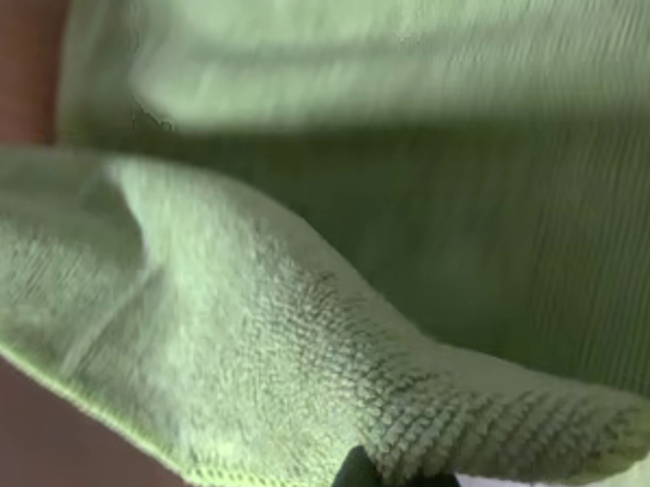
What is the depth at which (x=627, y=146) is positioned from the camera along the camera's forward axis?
16.4cm

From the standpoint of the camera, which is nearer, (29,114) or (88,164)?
(88,164)

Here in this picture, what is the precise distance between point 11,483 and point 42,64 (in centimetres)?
21.3

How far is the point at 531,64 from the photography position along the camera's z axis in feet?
0.59

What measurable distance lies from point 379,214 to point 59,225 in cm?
9.8

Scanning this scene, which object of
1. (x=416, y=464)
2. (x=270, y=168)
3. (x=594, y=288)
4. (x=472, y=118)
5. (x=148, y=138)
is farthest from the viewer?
(x=148, y=138)

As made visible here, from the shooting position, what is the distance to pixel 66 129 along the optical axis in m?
0.34

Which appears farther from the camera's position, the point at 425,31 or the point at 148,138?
the point at 148,138

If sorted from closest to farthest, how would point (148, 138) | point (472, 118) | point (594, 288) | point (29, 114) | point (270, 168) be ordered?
point (594, 288), point (472, 118), point (270, 168), point (148, 138), point (29, 114)

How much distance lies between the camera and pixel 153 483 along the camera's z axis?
293 mm

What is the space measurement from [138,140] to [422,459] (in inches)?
9.50

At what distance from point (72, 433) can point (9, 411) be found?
0.06 m

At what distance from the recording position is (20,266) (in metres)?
0.22

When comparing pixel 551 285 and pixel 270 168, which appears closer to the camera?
pixel 551 285

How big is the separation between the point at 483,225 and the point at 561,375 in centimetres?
4.5

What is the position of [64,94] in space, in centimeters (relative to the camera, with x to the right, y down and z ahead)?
(-12.1, -7.0, 34.1)

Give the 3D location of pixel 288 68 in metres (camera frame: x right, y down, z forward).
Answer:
(-0.012, -0.060, 0.241)

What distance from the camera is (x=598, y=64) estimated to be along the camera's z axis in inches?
6.65

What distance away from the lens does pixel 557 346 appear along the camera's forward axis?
0.17 meters

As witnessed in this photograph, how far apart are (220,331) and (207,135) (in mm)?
127

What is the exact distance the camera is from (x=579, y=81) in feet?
0.56

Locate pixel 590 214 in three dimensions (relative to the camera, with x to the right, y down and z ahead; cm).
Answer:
(6.6, -0.7, 17.0)

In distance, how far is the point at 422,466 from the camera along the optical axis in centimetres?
8.4
